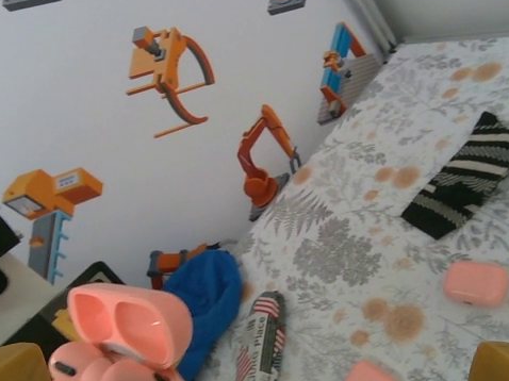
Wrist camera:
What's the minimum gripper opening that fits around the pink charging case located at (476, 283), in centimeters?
4.2
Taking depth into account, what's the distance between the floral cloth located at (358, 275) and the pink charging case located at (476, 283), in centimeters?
15.8
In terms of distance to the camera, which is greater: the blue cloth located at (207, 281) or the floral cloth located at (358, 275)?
blue cloth
